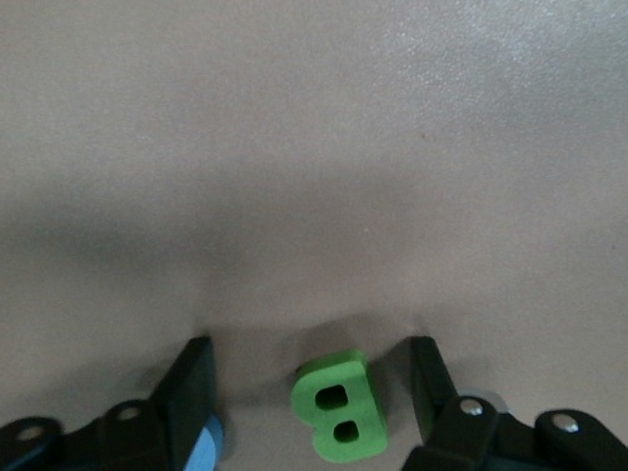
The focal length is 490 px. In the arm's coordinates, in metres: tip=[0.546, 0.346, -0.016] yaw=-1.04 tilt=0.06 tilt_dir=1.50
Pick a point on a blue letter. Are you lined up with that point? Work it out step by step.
Blue letter: at (203, 451)
Spot straight below the gripper: (311, 356)
Gap right in the picture ≈ -0.032 m
Gap up in the picture ≈ -0.022 m
Picture right, in the arm's axes = (cos(yaw), sin(yaw)) = (cos(-1.04), sin(-1.04)) = (0.506, -0.862)
Picture up, in the arm's axes = (-sin(yaw), cos(yaw)) = (0.862, 0.506)
Move = gap right × picture right + gap up × picture up = -0.032 × (0.506, -0.862) + (-0.022) × (0.862, 0.506) = (-0.035, 0.016) m
New position = tip + move = (0.546, 0.346) + (-0.035, 0.016) = (0.511, 0.362) m
Distance to move = √((-0.035)² + 0.016²) = 0.038 m
Lined up (within 0.02 m)? 0.038 ≥ 0.02, so no
